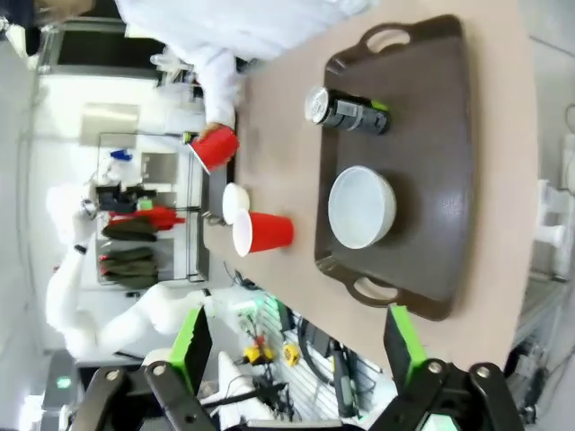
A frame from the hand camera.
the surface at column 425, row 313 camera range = 37.4 cm
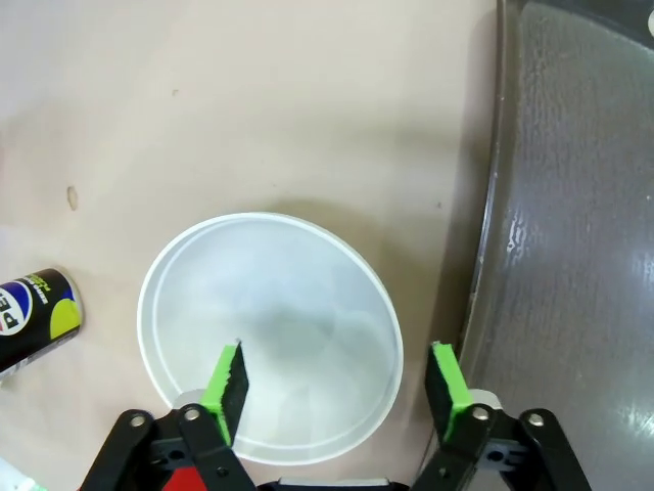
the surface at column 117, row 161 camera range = 18.7 cm
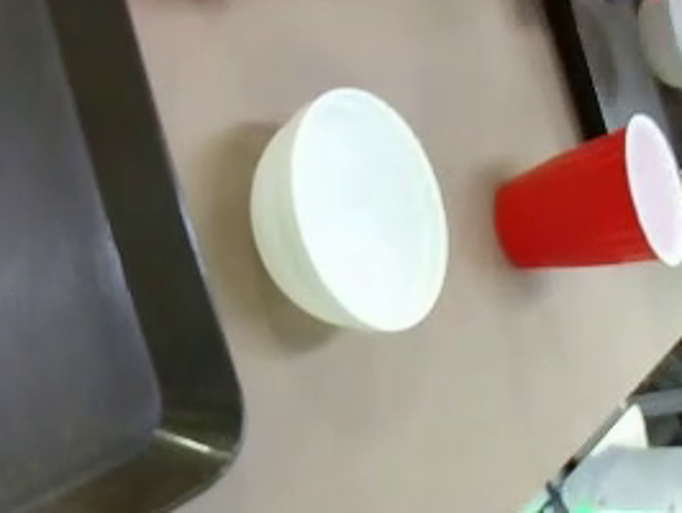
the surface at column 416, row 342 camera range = 51.9 cm
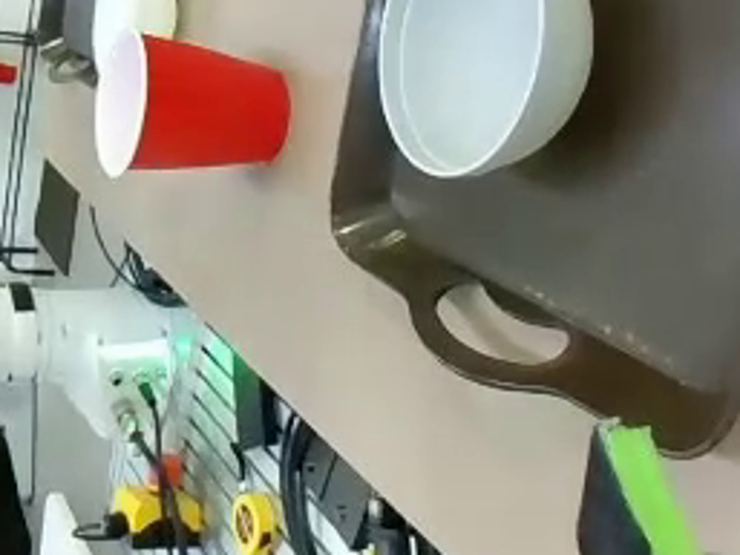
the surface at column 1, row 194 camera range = 493.1 cm
